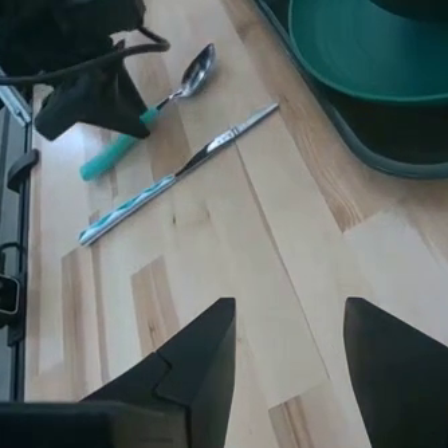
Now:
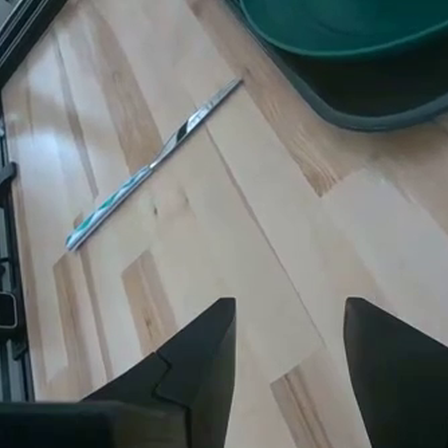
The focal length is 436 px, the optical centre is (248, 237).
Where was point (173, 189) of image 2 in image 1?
[195, 202]
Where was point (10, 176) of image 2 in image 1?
[30, 163]
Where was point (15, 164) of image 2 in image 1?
[38, 151]
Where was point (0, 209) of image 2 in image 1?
[16, 194]
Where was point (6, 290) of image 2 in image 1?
[9, 274]
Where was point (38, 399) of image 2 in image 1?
[29, 390]
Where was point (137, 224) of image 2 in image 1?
[154, 230]
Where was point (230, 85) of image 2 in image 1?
[265, 109]
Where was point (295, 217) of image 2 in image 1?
[315, 249]
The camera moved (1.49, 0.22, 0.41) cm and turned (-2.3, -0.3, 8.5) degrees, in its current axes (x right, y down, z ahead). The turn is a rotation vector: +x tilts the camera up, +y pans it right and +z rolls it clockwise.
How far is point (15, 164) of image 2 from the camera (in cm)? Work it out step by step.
Same point in image 1: (38, 151)
Lens distortion: small
Corrected for the turn = (38, 151) rotated by (2.3, 0.3, -8.5) degrees = (28, 165)
Parallax in x = 28 − 15 = 13 px
Pixels from centre = 28 − 248 = -220 px
Depth = (focal length × move right − pixels from centre × move ahead) / parallax = (436 × 1.49 − (-220) × 0.41) / 13 = (649.64 − (-90.2)) / 13 = 739.84 / 13 = 56.9 cm
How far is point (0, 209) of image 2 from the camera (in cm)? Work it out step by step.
Same point in image 1: (16, 194)
Lens distortion: small
Corrected for the turn = (16, 194) rotated by (2.3, 0.3, -8.5) degrees = (13, 211)
Parallax in x = 13 − 0 = 13 px
Pixels from centre = 13 − 248 = -235 px
Depth = (focal length × move right − pixels from centre × move ahead) / parallax = (436 × 1.49 − (-235) × 0.41) / 13 = (649.64 − (-96.35)) / 13 = 745.99 / 13 = 57.4 cm
